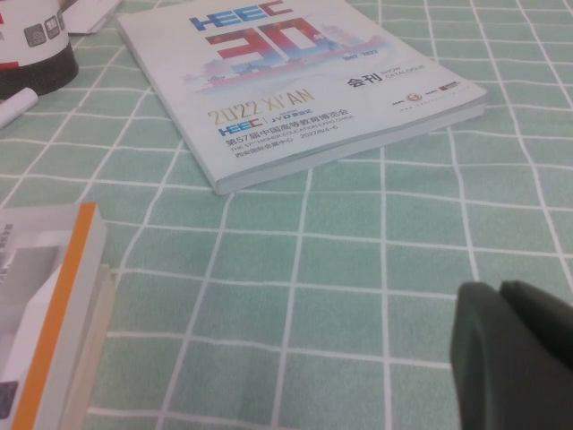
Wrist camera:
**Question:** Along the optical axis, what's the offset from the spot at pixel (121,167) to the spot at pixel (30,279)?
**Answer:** About -13.5 centimetres.

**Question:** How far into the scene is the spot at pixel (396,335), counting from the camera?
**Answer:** About 26.2 centimetres.

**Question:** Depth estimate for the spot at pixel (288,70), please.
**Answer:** About 45.3 centimetres.

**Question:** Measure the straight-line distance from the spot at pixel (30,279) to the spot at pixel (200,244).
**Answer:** About 9.9 centimetres.

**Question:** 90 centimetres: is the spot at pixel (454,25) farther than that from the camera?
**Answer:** Nope.

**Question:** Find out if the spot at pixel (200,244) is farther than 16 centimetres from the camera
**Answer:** Yep.

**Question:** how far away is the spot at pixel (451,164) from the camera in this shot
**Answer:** About 36.0 centimetres.

